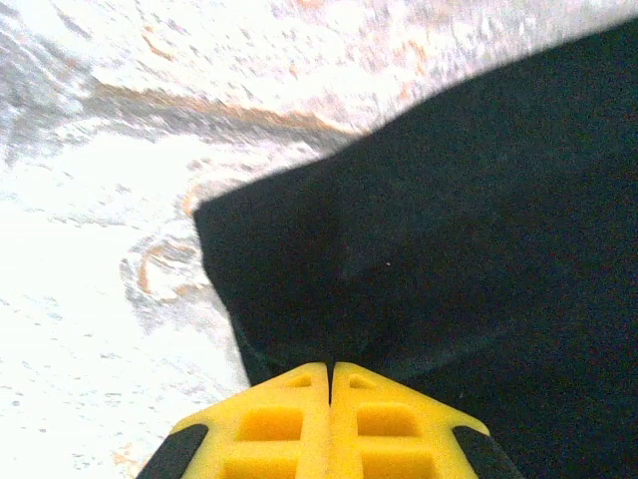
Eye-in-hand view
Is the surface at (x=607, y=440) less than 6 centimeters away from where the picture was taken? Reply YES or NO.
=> NO.
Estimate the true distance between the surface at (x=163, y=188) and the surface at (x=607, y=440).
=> 15.0 centimeters or so.
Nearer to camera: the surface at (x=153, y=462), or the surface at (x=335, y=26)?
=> The surface at (x=153, y=462) is nearer.
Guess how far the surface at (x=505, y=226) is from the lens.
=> Roughly 11.5 centimeters.
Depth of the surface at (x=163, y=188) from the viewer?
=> Looks like 12.5 centimeters.
